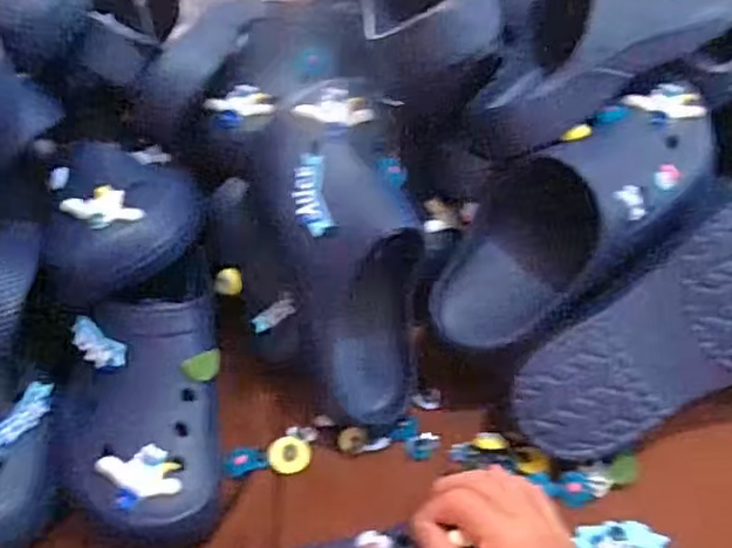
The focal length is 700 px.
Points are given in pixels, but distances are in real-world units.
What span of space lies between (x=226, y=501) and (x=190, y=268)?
0.647ft

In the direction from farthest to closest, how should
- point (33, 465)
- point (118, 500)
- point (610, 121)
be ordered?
1. point (610, 121)
2. point (33, 465)
3. point (118, 500)

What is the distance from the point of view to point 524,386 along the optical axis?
1.729 feet

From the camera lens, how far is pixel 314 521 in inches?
20.46

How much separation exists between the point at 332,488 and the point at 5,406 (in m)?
0.261

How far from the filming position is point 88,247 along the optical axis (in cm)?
56.4

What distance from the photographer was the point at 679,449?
689 mm

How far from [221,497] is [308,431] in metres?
0.086

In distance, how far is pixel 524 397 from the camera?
0.525 m

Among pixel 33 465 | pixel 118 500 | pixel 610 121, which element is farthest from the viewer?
pixel 610 121

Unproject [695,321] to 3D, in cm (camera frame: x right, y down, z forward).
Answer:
(24.7, 3.5, 53.3)

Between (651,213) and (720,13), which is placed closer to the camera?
(651,213)

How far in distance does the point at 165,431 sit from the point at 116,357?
0.064 meters

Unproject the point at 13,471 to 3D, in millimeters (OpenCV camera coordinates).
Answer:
(-256, 143, 507)

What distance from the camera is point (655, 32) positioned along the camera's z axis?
0.580 m

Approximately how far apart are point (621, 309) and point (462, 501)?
210 millimetres

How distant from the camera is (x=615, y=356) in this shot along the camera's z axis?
534 millimetres

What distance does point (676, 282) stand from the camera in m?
0.537

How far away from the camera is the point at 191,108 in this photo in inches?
22.86

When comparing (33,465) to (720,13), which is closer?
(33,465)

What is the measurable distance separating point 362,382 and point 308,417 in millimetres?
72

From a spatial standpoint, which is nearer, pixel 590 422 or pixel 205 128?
pixel 590 422

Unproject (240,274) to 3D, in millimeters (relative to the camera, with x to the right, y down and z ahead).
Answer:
(-111, 0, 615)
